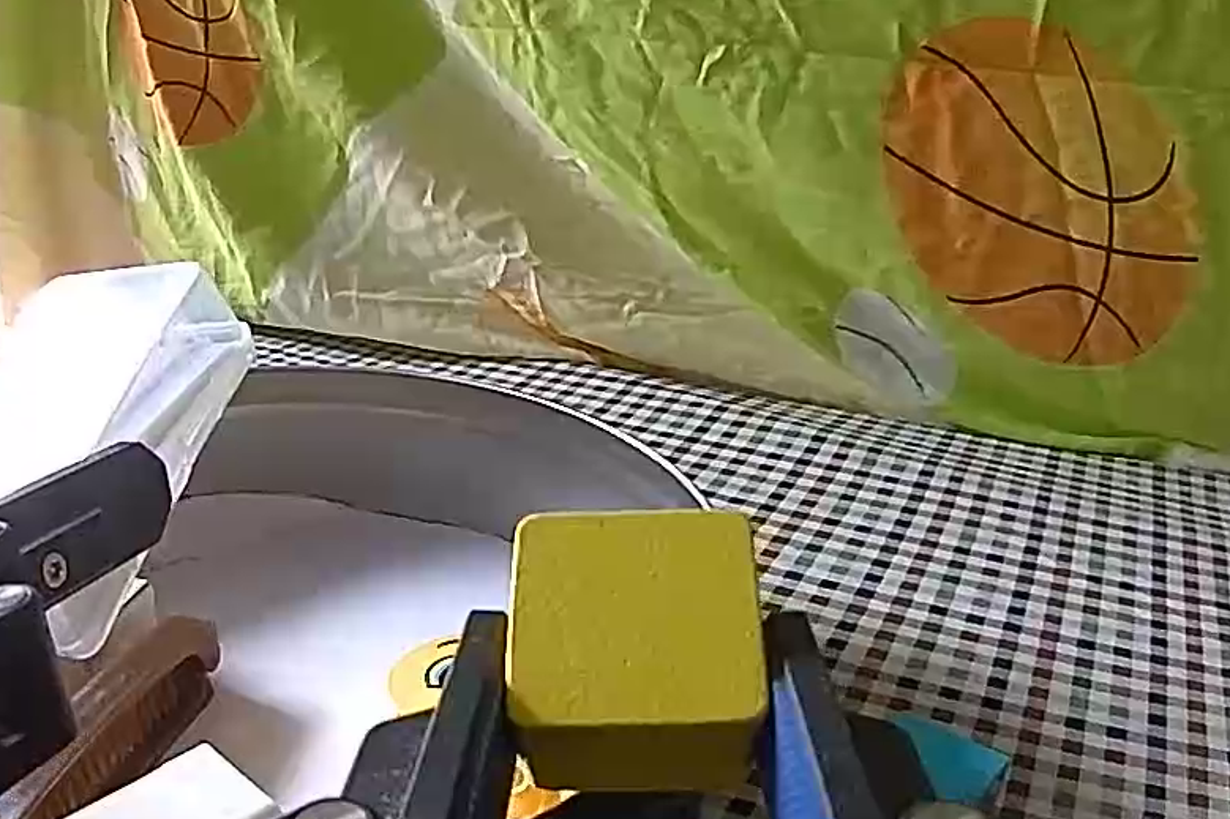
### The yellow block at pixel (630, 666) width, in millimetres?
29

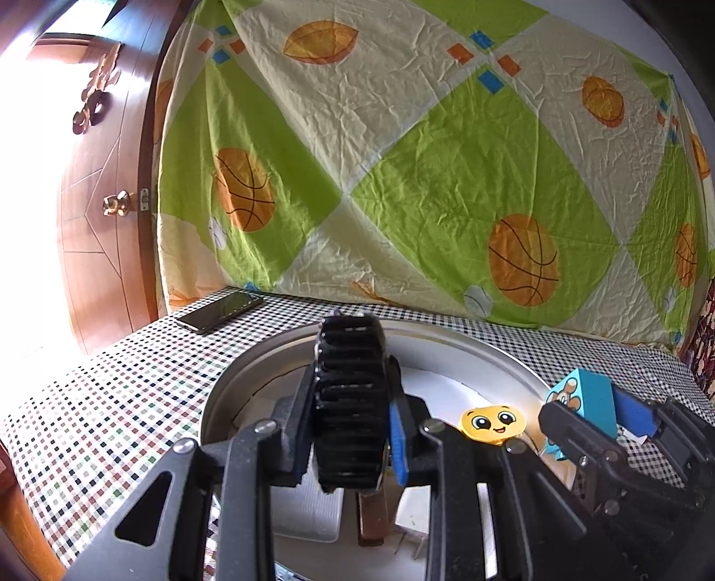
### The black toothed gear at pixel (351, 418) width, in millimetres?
27

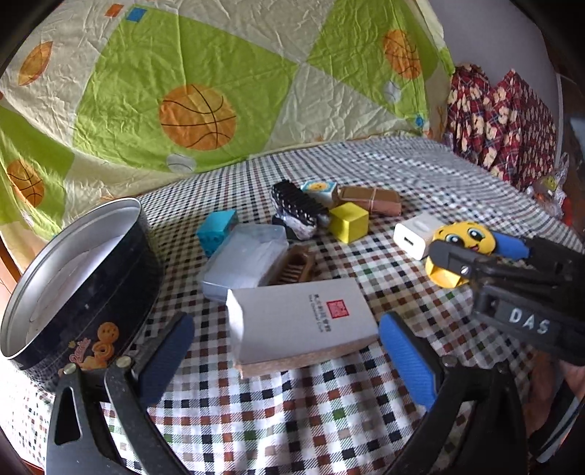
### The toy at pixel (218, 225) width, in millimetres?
47

